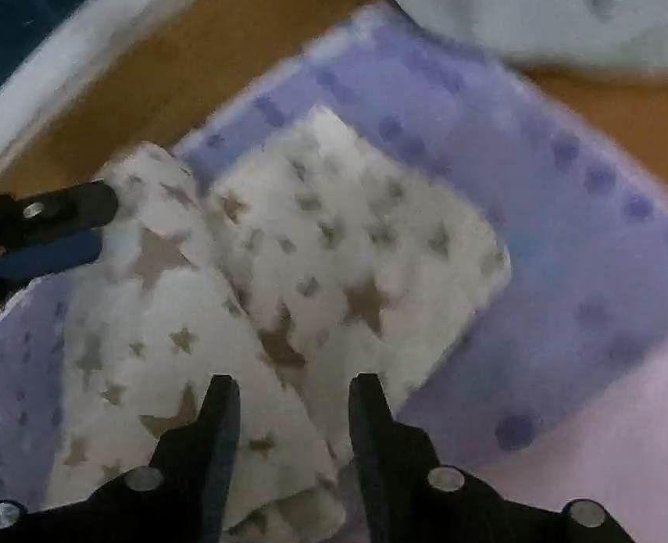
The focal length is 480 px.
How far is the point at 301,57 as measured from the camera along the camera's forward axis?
1.258 feet

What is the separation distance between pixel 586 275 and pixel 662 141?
0.277ft

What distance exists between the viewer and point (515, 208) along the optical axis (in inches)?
8.29

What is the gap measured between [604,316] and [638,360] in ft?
0.078

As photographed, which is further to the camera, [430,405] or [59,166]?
[59,166]

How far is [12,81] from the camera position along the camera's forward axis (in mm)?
418

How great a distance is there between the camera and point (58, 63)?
1.403 feet

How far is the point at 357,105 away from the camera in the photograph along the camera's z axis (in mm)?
307

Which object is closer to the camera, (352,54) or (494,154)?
(494,154)

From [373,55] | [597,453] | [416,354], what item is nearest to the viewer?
[597,453]

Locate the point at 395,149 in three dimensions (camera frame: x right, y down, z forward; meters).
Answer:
(0.036, -0.069, 0.266)

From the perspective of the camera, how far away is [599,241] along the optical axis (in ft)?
0.610

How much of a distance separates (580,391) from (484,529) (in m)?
0.113

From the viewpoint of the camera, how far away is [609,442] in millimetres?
146

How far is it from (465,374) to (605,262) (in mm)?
77

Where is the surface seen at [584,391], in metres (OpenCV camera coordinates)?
(0.096, 0.045, 0.161)

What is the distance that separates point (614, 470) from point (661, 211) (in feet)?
0.367

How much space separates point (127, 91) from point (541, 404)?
0.400 meters

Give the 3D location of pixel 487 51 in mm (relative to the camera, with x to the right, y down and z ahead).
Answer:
(99, -135, 267)

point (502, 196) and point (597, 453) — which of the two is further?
point (502, 196)

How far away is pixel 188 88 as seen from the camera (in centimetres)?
39.2

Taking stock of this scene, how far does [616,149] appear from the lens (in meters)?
0.200

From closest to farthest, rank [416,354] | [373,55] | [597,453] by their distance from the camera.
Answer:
1. [597,453]
2. [416,354]
3. [373,55]
